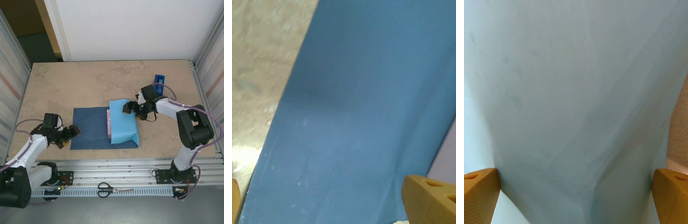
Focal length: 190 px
Query: TCP to the paper at 358,121, side/vertical/depth components, in cm? Reply in plain English.
Result: Estimate: 2.9 centimetres to the right, 0.7 centimetres up and 5.3 centimetres forward.
